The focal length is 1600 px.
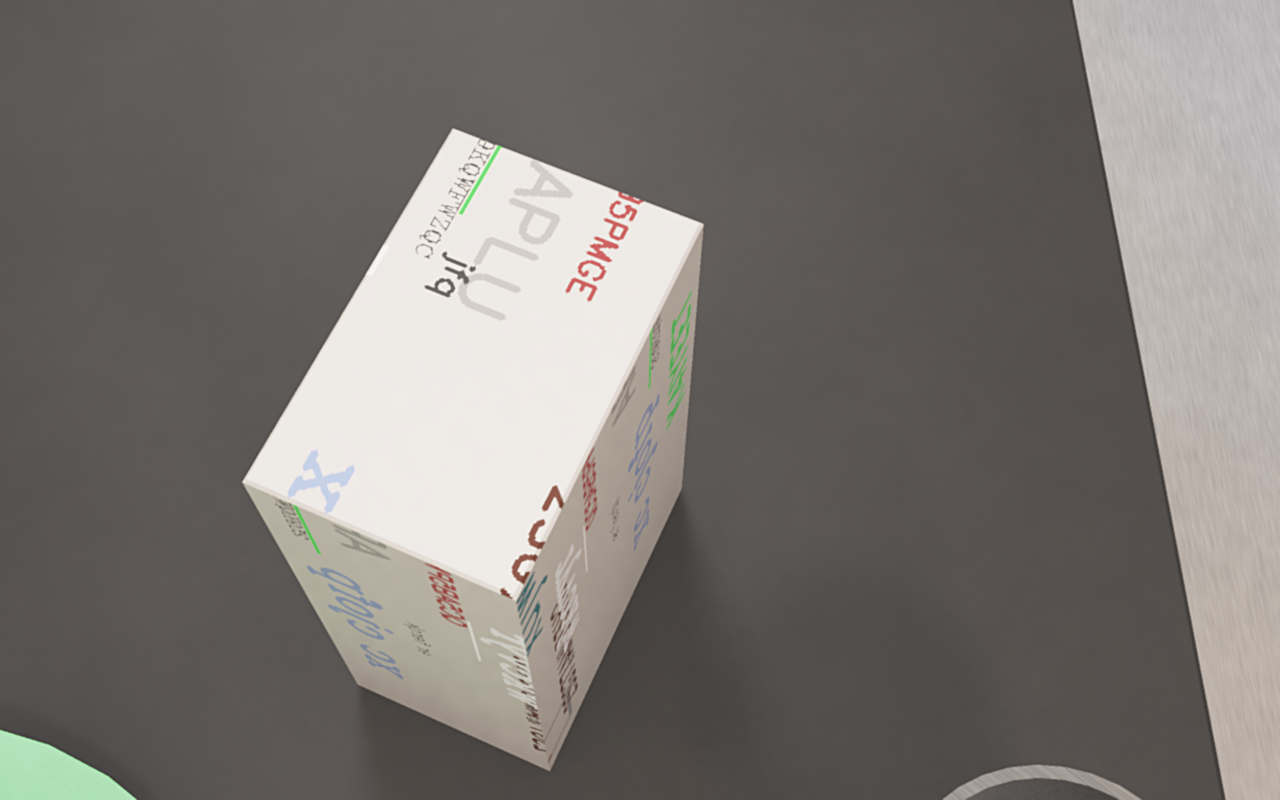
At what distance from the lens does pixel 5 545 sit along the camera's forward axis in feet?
1.61

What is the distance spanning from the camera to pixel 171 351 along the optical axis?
0.52 metres

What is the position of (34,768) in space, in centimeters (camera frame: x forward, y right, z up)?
(44.6, -16.9, -10.3)

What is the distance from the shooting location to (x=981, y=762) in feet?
1.52

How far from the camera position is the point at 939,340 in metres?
0.52

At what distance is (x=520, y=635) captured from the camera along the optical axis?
1.120 feet

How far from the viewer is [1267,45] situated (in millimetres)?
1378

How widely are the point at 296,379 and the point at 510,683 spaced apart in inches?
6.69

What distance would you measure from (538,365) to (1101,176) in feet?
0.94

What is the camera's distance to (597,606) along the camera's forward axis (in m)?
0.43

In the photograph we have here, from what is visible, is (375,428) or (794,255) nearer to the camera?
(375,428)

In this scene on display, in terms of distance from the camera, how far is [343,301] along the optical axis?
1.731ft

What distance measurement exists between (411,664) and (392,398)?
10.4cm

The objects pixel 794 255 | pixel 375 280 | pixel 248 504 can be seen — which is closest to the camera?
pixel 375 280

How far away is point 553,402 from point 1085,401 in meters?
0.24

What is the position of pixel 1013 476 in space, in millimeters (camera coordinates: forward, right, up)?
(503, 118, -24)

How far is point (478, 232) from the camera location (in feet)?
1.16

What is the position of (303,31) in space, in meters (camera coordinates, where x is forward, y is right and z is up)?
(0.575, -0.121, 0.133)

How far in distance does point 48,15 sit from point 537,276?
1.039 feet

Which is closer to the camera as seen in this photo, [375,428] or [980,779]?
[375,428]

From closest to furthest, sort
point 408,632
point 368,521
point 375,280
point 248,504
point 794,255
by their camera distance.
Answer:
point 368,521, point 375,280, point 408,632, point 248,504, point 794,255

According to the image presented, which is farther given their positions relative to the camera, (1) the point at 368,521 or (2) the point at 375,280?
(2) the point at 375,280

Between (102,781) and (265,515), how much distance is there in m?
0.14
